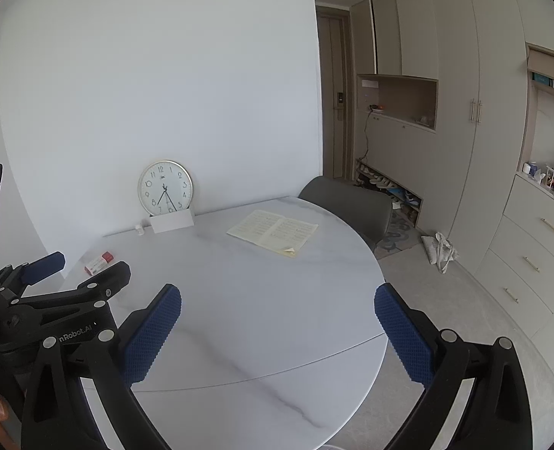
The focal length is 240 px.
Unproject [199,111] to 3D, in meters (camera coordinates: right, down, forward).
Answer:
(-0.313, -0.454, 0.832)

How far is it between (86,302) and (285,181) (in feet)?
3.511

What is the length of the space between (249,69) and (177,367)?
1.040 meters

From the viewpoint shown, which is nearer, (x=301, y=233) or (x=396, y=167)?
(x=301, y=233)

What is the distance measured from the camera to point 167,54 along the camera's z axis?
0.659m

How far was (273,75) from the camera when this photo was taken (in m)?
0.838

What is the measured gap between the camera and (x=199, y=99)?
2.644ft

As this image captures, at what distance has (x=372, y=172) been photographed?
2620 mm

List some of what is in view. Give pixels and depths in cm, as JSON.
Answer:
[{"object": "tiny white bottle", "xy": [139, 230], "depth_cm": 93.6}, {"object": "round marble table", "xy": [247, 281], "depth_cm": 70.2}]

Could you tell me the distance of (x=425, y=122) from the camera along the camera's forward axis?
1.671m

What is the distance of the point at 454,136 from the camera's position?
1.320 metres

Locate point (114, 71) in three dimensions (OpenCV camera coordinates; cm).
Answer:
(-64.4, -60.2, 61.5)

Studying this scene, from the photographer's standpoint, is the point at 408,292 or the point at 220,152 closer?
the point at 220,152

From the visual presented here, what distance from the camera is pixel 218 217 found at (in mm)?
1027

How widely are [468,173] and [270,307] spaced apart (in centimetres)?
168.6

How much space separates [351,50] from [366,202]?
229.2 centimetres

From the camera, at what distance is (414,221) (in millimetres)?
2072

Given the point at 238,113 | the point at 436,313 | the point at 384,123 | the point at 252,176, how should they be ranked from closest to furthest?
the point at 238,113 → the point at 252,176 → the point at 436,313 → the point at 384,123
